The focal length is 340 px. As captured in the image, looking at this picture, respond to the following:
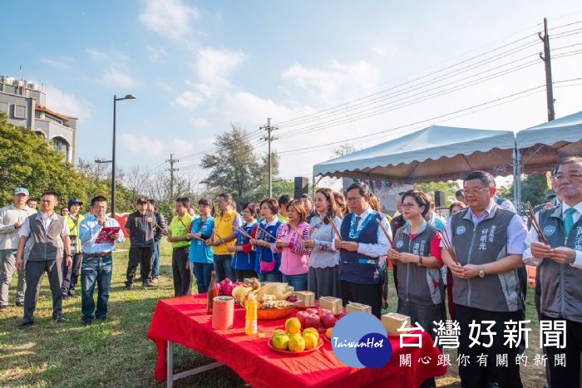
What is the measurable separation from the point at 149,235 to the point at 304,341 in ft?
18.2

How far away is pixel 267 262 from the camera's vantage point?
152 inches

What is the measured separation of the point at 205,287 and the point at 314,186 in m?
2.42

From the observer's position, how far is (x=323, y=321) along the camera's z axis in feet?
5.95

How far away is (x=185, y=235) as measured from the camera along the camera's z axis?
4926mm

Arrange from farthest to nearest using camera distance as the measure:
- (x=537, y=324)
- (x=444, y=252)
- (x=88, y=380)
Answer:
(x=537, y=324) → (x=88, y=380) → (x=444, y=252)

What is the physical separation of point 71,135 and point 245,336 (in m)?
43.6

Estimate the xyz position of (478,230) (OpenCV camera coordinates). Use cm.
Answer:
(111, 22, 204)

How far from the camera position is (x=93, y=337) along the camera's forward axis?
3617mm

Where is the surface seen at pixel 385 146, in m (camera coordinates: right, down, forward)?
(1.61, -0.81, 5.88)

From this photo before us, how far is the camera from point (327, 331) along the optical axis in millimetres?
1690

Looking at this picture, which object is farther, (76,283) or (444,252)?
(76,283)

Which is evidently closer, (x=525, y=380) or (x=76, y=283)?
(x=525, y=380)

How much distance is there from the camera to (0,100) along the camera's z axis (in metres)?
32.2

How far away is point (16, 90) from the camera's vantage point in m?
36.1

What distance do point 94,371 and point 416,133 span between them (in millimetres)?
5322

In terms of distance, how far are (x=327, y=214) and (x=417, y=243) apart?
993mm

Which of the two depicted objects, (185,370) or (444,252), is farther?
(185,370)

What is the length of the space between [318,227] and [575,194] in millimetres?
1997

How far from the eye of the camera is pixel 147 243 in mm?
6281

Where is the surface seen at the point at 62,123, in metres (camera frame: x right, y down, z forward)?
(-25.66, -7.95, 38.66)

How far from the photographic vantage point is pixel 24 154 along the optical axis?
1335cm

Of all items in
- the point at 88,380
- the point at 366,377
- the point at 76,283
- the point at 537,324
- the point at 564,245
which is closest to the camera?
the point at 366,377
